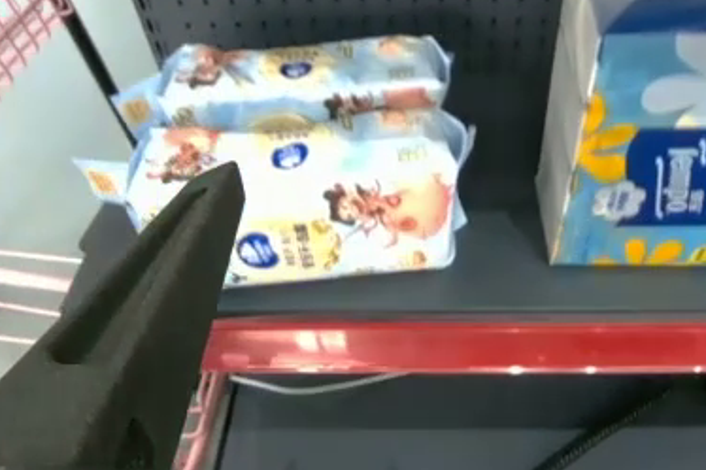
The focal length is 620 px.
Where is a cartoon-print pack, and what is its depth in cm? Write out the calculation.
Position in the image: (350, 208)
Edge pixels: (292, 125), (305, 277)
Apparent size = sqrt((305 - 292)^2 + (277 - 125)^2) = 153 px
Real size ≈ 10.7 cm
Depth = focal length * real size / apparent size = 620 * 10.7 / 153 = 43.4 cm
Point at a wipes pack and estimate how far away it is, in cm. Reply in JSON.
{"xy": [703, 44], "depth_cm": 33.0}
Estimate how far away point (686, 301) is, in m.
0.451
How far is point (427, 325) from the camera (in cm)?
44.1
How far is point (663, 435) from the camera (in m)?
0.794
